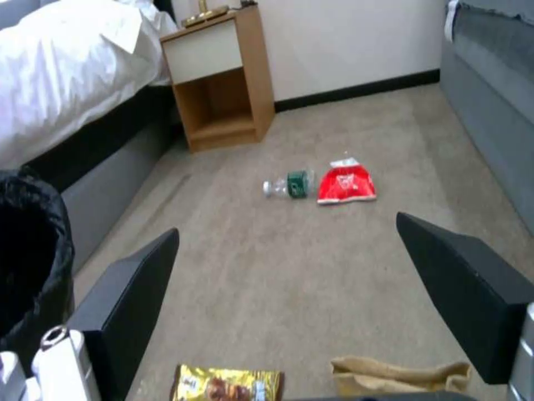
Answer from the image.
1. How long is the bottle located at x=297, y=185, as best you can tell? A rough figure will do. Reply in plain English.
That's around 18 centimeters.
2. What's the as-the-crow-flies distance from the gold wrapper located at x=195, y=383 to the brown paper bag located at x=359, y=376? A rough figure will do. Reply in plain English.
29 centimeters or so.
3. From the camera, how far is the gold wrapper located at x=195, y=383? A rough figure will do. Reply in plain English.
I'd say 50 centimeters.
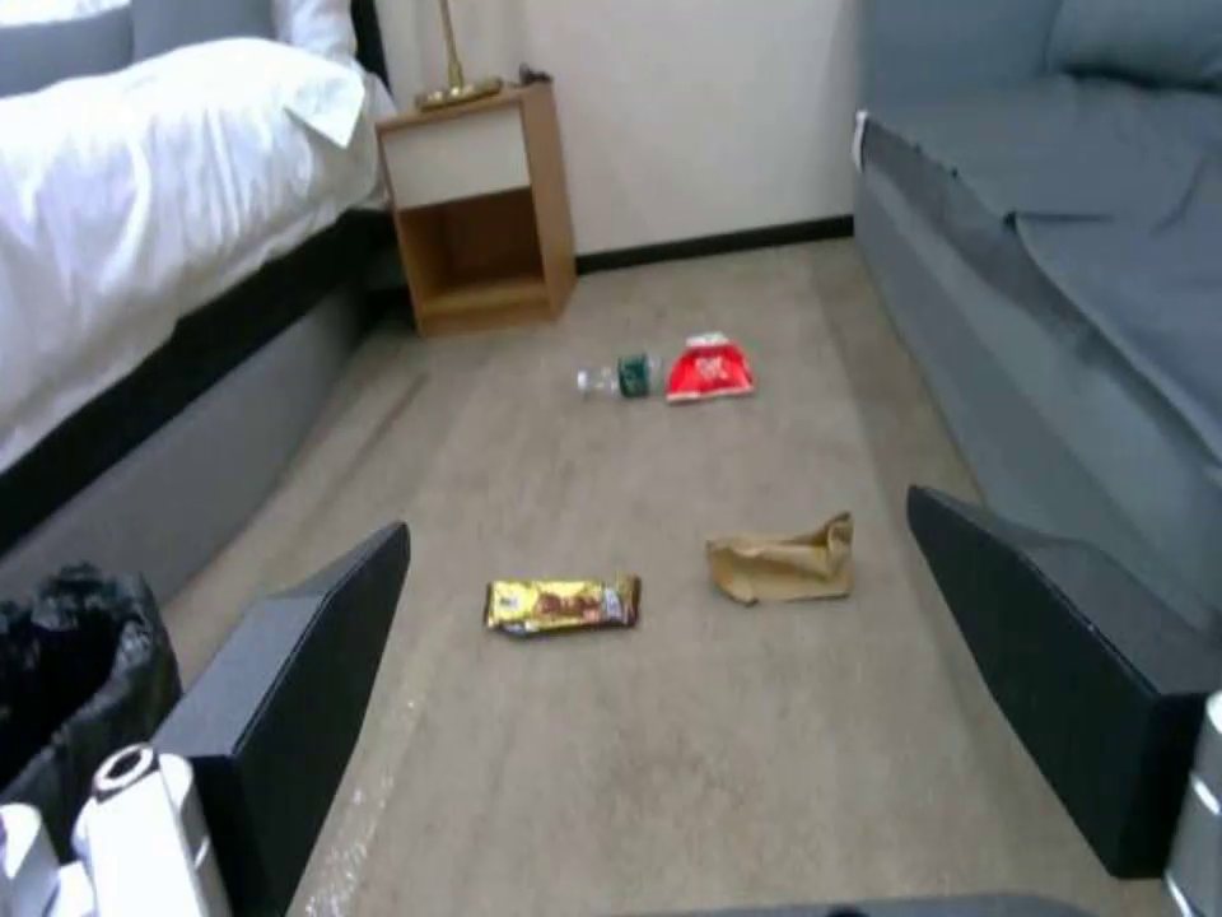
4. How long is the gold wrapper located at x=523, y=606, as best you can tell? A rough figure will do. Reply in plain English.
That's around 20 centimeters.
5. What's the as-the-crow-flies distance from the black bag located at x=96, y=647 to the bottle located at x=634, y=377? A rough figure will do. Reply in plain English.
90 centimeters or so.
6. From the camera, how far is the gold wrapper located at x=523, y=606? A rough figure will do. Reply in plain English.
I'd say 82 centimeters.
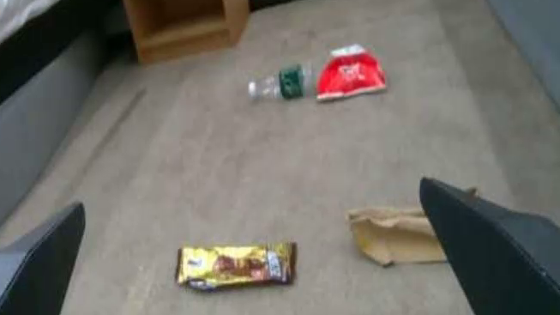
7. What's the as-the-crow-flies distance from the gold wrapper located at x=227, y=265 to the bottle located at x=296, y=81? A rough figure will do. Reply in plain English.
51 centimeters or so.
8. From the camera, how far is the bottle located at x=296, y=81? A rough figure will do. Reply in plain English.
I'd say 110 centimeters.
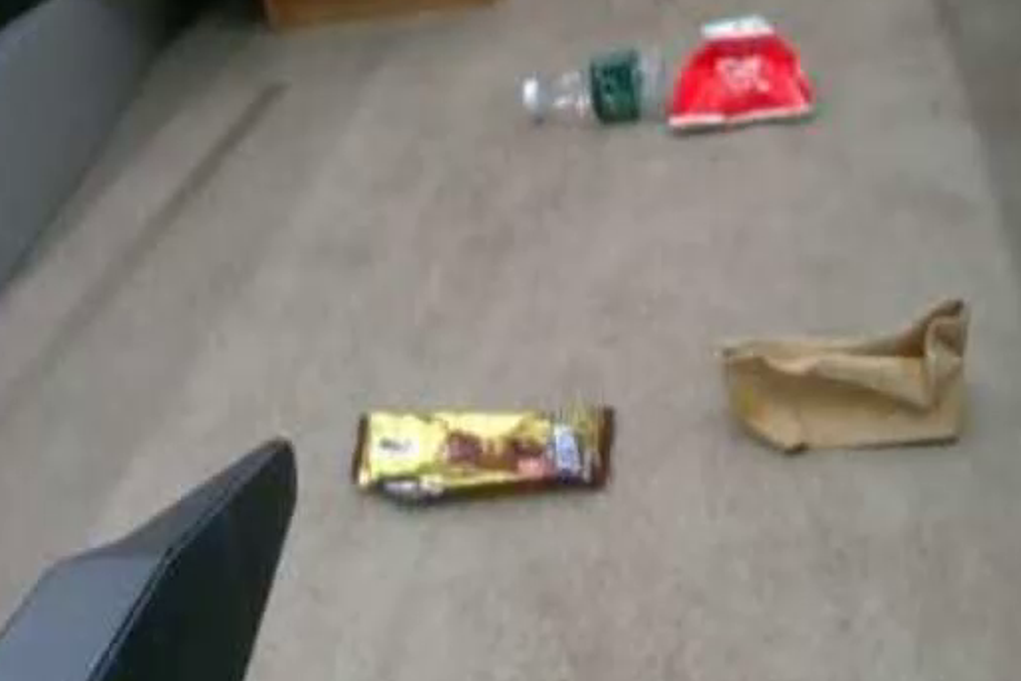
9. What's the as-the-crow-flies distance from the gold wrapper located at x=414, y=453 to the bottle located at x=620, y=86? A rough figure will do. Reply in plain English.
52 centimeters or so.
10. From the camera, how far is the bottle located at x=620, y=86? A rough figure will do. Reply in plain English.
I'd say 117 centimeters.
